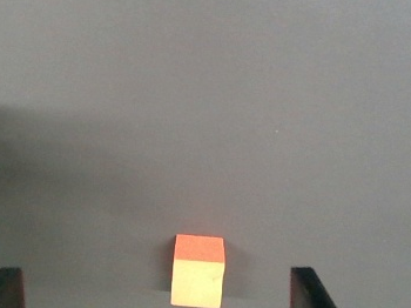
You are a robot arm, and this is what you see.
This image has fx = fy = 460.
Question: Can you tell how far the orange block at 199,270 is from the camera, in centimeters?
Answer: roughly 53.2 centimeters

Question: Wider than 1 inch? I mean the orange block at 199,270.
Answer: yes

